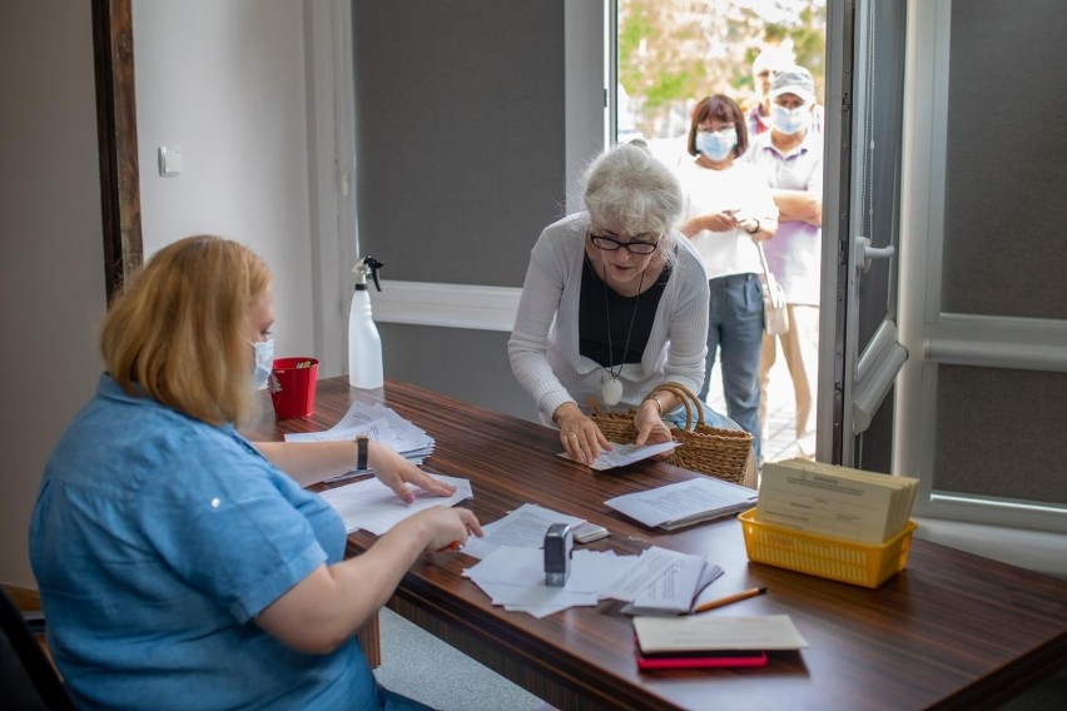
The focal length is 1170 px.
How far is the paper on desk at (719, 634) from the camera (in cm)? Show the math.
Endpoints: (634, 635), (799, 632)
Physical size ≈ 20.4 cm
Size in pixels = √((799 − 634)² + (635 − 632)²) = 165 px
Depth = focal length × physical size / size in pixels = 1170 × 20.4 / 165 = 144.7 cm
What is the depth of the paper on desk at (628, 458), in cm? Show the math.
Endpoints: (588, 464), (679, 445)
Physical size ≈ 17.6 cm
Size in pixels = √((679 − 588)² + (464 − 445)²) = 93 px
Depth = focal length × physical size / size in pixels = 1170 × 17.6 / 93 = 221.4 cm
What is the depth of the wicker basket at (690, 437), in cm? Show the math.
Endpoints: (593, 409), (757, 468)
Physical size ≈ 34.3 cm
Size in pixels = √((757 − 593)² + (468 − 409)²) = 174 px
Depth = focal length × physical size / size in pixels = 1170 × 34.3 / 174 = 230.6 cm
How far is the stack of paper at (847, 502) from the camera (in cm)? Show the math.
Endpoints: (758, 490), (910, 515)
Physical size ≈ 22.1 cm
Size in pixels = √((910 − 758)² + (515 − 490)²) = 154 px
Depth = focal length × physical size / size in pixels = 1170 × 22.1 / 154 = 167.9 cm
